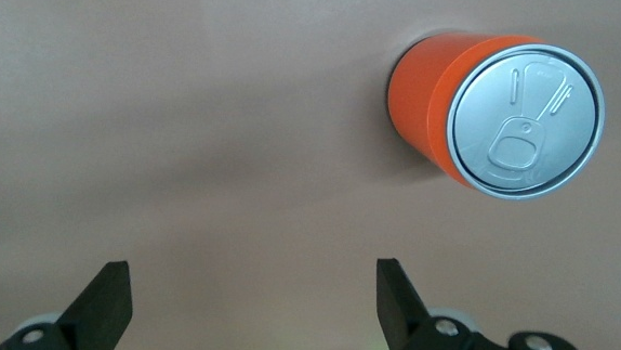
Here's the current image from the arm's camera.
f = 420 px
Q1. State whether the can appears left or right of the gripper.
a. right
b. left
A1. a. right

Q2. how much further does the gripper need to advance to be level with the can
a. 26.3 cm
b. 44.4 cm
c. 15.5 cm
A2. a. 26.3 cm

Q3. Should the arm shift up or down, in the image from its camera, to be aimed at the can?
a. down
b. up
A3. b. up

